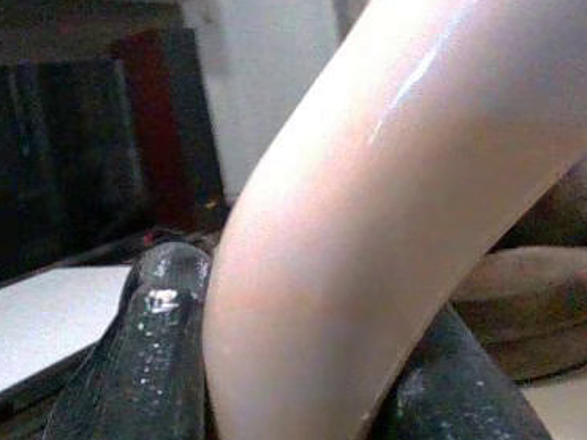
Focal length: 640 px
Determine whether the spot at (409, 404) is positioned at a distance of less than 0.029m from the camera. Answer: no
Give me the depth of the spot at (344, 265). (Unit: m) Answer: 0.058
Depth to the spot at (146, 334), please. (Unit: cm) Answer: 6.2
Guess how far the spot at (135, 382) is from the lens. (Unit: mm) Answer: 56
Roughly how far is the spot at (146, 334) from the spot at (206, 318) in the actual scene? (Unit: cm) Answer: 0.6
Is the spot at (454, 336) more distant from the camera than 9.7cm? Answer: no
